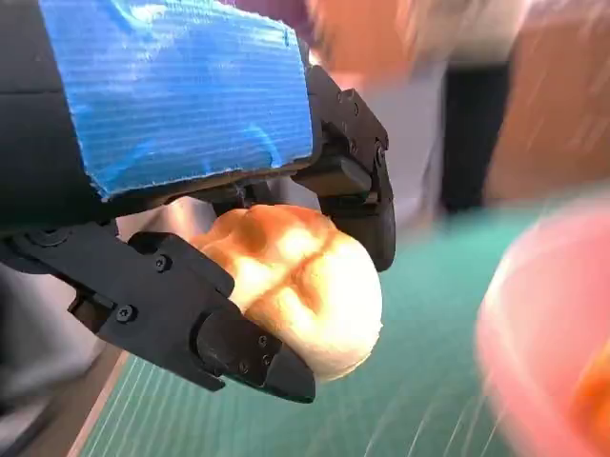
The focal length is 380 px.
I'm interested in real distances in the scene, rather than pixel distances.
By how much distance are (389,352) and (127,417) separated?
0.597 feet

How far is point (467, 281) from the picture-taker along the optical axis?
0.307 meters

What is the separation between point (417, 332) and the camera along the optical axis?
265 mm

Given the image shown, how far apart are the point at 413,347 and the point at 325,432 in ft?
0.273

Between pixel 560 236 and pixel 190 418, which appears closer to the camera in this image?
pixel 560 236

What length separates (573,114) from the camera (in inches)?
69.44

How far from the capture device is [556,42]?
1.830 meters

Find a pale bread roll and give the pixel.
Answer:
(305, 287)

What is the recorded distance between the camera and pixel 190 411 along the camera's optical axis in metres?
0.242

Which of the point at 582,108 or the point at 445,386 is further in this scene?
the point at 582,108

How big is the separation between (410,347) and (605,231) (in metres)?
0.132

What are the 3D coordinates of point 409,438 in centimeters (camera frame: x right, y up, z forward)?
(5.5, -10.9, 19.5)

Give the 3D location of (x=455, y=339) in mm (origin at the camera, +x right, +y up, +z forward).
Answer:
(102, -73, 252)

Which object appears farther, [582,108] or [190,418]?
[582,108]

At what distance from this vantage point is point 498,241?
1.159 ft

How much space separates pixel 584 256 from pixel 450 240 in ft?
0.654

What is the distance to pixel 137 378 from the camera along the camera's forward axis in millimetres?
282

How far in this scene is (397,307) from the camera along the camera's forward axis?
0.967ft
